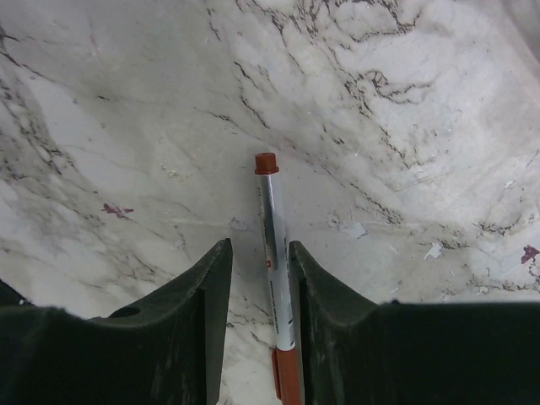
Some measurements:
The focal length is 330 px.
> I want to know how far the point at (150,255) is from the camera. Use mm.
It's roughly 164 mm from the lens.
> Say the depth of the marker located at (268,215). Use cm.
Depth: 14.9 cm.
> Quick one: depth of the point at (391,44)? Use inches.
It's roughly 5.1 in from the lens.
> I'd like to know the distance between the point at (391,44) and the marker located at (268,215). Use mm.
About 86 mm, straight-line.
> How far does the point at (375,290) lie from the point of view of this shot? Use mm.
Close to 167 mm.
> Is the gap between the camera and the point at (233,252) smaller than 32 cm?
Yes.
